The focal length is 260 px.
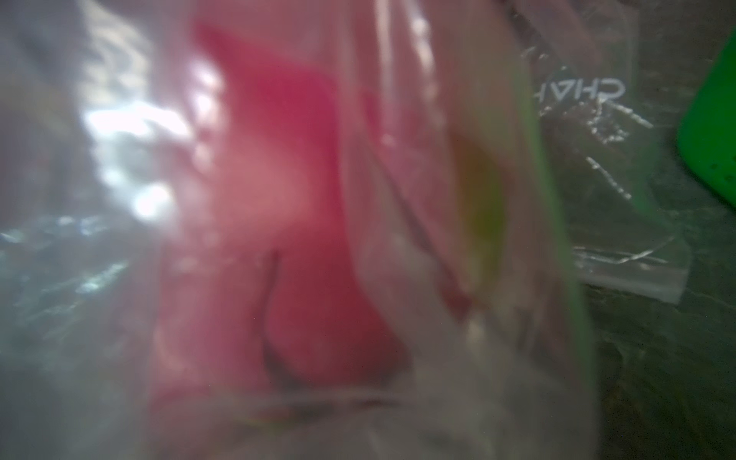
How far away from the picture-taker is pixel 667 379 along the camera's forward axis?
0.113 meters

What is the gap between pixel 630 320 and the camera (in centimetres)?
12.4

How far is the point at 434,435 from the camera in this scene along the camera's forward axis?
11.0cm

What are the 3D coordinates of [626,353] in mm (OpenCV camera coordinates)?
(123, 56, 120)

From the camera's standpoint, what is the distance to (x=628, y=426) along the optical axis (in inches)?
4.39

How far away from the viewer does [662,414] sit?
0.361ft

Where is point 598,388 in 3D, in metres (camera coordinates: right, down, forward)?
(0.109, 0.070, 0.119)

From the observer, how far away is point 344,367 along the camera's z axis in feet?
0.396

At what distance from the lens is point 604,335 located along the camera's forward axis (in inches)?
4.91

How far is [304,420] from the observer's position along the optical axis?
4.51 inches

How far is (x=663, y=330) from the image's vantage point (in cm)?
11.9
